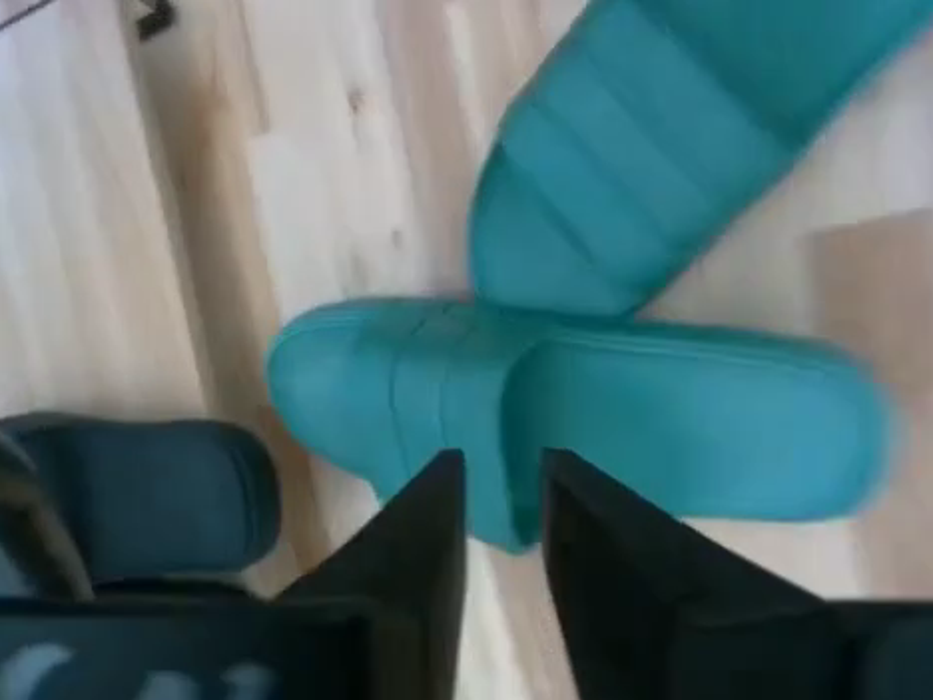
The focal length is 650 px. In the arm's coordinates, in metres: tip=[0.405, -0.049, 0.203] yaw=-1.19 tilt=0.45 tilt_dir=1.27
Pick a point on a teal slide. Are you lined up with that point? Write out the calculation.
Teal slide: pixel (728, 417)
Going straight down, the gripper lands at: (614, 387)
Offset right in the image ≈ 0.042 m
Offset up in the image ≈ -0.009 m
Image right, in the arm's axes = (cos(yaw), sin(yaw)) = (cos(-1.19), sin(-1.19)) = (0.372, -0.928)
Image up, in the arm's axes = (-sin(yaw), cos(yaw)) = (0.928, 0.372)
Move = offset right * image right + offset up * image up = 0.042 * (0.372, -0.928) + (-0.009) * (0.928, 0.372) = (0.007, -0.042) m
Goal = tip + move = (0.405, -0.049) + (0.007, -0.042) = (0.412, -0.091) m
Length of the move = sqrt(0.007^2 + (-0.042)^2) = 0.043 m
Lined up (within 0.02 m)? 0.043 >= 0.02, so no
